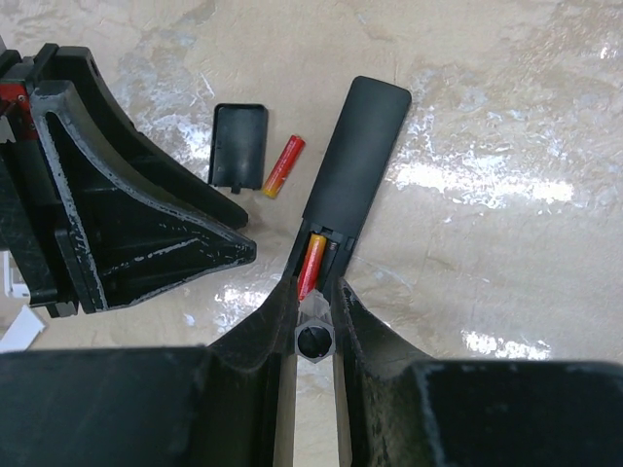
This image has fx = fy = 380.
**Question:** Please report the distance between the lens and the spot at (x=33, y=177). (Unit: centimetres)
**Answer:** 14.6 cm or so.

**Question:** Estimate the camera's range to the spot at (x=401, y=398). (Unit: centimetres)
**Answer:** Approximately 4.1 cm.

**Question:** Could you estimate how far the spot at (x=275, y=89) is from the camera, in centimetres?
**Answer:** Roughly 25.9 cm.

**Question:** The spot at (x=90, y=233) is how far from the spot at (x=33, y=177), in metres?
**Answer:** Straight line: 0.029 m.

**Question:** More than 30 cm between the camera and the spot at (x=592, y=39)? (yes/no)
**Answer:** No.

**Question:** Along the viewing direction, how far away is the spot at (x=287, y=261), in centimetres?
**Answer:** Estimated at 25.8 cm.

